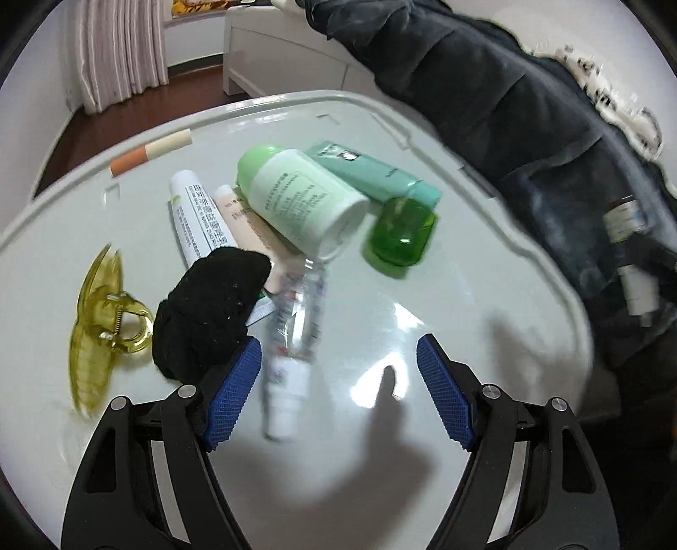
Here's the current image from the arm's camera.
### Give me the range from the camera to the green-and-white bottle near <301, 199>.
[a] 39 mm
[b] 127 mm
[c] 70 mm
b

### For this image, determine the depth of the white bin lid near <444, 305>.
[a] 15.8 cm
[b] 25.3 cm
a

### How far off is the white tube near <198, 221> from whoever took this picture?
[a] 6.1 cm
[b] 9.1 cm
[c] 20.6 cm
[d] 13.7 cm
d

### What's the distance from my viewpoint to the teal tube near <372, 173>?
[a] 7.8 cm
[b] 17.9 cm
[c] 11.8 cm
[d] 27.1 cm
b

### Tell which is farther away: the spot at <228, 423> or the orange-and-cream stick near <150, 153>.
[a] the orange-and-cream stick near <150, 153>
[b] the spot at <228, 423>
a

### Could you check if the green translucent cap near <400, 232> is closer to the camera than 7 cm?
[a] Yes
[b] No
b

